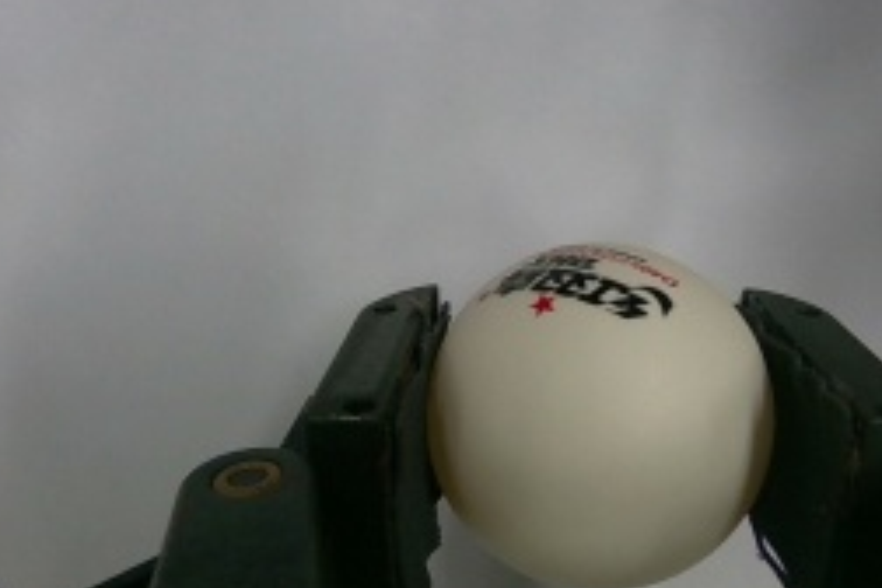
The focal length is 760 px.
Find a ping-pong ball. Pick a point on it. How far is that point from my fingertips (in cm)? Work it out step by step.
Where the fingertips would meet: at (582, 376), depth: about 11.4 cm
Ping-pong ball: at (603, 421), depth: about 6.3 cm
Ahead = object depth - fingertip depth = 6.3 - 11.4 = -5.1 cm
Right of the fingertips: about -0.2 cm
Down from the fingertips: about 0.0 cm
Total distance = sqrt(ahead^2 + right^2 + down^2) = sqrt((-5.1)^2 + (-0.2)^2 + 0.0^2) = 5.1 cm
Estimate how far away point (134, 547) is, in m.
0.12
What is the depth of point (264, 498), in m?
0.07
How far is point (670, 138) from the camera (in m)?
0.14
